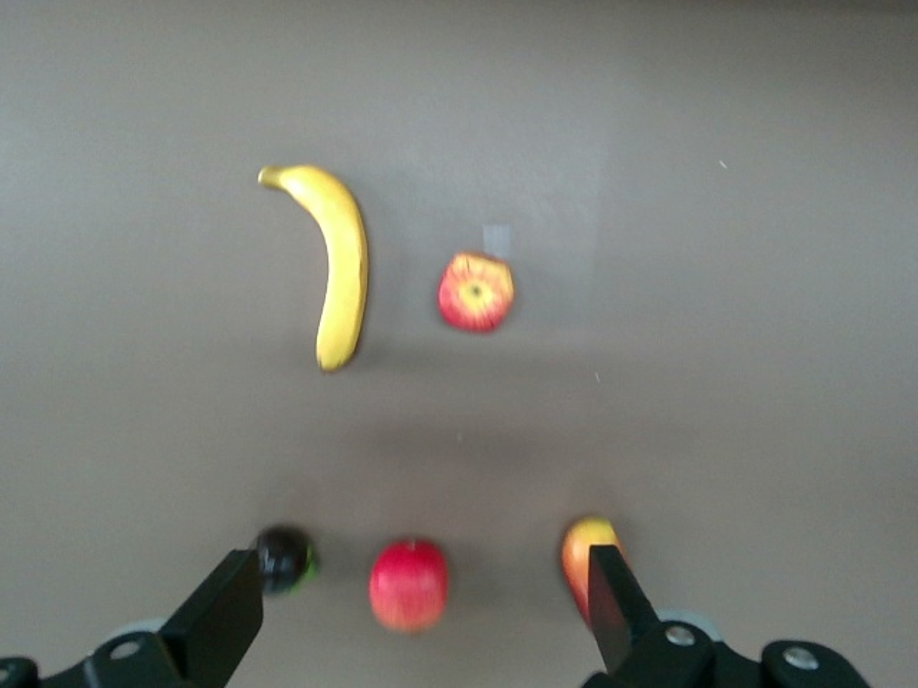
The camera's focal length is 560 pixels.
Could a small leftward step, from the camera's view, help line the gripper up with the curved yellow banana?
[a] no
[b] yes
[b] yes

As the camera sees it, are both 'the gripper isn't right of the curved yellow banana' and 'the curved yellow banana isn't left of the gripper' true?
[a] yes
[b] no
[b] no

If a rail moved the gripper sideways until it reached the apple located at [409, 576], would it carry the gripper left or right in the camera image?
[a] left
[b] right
[a] left

